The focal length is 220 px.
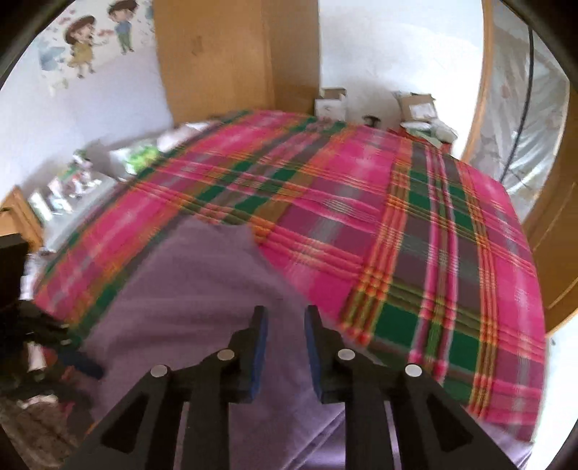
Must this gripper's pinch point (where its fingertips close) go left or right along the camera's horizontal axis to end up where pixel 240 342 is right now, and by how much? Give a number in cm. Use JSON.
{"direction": "left", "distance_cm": 2.1}

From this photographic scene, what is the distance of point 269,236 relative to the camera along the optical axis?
23.3 cm

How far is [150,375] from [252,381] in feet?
0.13

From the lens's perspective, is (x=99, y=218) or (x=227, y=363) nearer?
(x=227, y=363)

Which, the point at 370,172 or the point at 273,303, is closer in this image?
the point at 273,303

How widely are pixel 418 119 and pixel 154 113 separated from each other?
154.3cm

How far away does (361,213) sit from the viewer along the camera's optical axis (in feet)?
0.82

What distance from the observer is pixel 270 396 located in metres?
0.11

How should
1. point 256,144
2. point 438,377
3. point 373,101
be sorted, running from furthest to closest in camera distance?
1. point 373,101
2. point 256,144
3. point 438,377

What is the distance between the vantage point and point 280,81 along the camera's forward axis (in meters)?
0.79

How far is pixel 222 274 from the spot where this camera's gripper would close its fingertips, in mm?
64

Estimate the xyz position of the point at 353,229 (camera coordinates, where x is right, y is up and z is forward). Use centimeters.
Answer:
(7.2, 2.7, 23.5)

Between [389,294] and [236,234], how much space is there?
0.482ft

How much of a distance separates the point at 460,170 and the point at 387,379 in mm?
488

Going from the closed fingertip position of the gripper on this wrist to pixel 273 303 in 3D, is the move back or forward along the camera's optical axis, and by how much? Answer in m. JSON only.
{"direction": "forward", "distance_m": 0.021}

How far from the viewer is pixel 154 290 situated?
156 millimetres

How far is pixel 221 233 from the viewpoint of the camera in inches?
7.57

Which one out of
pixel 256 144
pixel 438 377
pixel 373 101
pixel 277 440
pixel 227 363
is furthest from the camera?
pixel 373 101

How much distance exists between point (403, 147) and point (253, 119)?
0.39 m

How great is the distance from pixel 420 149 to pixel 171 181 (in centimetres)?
50.9

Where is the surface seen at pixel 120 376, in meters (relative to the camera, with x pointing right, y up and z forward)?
(-0.128, -0.094, 0.113)

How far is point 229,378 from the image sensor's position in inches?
2.68

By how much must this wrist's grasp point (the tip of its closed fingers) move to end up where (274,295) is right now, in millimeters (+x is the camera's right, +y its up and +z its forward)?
(-10, 7, 24)

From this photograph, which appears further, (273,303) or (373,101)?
(373,101)

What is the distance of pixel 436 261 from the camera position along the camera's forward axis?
0.20 m

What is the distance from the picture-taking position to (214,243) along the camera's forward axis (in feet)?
0.60

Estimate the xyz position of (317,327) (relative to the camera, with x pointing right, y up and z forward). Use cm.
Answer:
(1.4, -3.4, 9.9)
